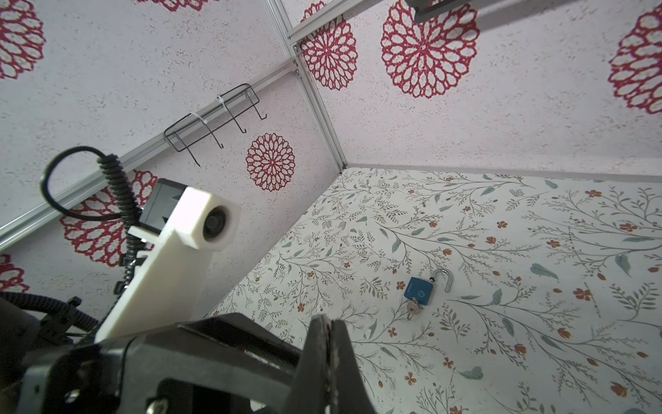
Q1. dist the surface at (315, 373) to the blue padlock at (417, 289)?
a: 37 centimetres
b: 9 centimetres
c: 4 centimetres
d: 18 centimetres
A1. a

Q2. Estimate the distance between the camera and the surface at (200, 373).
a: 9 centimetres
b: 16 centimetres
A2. a

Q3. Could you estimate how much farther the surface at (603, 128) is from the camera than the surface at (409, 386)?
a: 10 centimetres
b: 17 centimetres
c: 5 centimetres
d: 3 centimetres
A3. a

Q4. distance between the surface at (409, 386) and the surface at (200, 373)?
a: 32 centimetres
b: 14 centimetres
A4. a

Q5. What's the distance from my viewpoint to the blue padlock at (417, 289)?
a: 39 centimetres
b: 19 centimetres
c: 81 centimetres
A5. a

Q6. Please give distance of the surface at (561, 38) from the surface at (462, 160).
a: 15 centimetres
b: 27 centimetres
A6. b

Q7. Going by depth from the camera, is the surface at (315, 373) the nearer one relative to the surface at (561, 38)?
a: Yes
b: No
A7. a

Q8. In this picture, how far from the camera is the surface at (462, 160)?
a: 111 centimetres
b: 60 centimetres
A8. b

